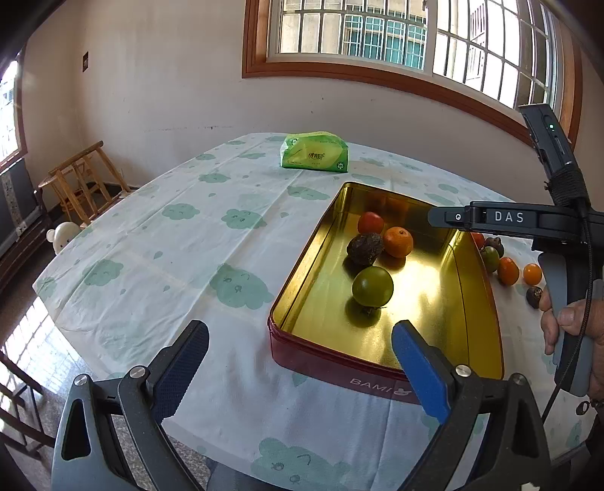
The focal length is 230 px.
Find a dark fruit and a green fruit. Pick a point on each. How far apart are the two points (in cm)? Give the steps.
Dark fruit: pixel (363, 249), depth ≈ 22.8 cm
Green fruit: pixel (372, 285), depth ≈ 18.8 cm
Gap across the image ≈ 3.1 cm
Depth gap = 22.8 − 18.8 = 4.0 cm
Distance = √(gap across the image² + depth gap²) = √(3.1² + 4.0²) = 5.1 cm
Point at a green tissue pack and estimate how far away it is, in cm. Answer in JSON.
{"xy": [319, 150], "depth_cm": 42.2}
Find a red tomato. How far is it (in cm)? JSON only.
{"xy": [370, 222], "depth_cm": 26.6}
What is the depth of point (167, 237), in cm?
26.2
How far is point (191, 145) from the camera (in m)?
1.079
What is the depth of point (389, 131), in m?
0.747
